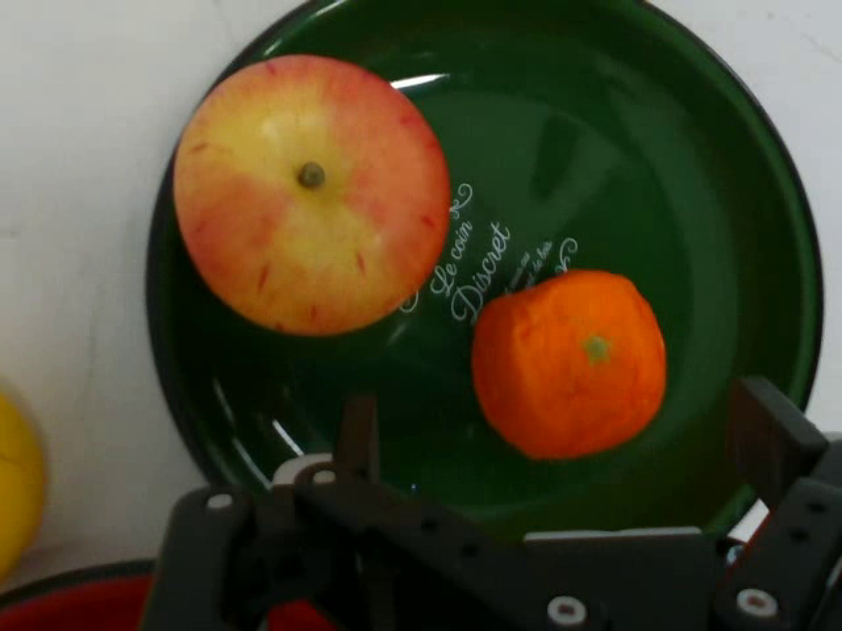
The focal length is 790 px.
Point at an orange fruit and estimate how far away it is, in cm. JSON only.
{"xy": [569, 355], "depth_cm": 23.5}
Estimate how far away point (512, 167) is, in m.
0.293
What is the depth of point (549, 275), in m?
0.289
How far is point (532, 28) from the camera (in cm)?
28.7
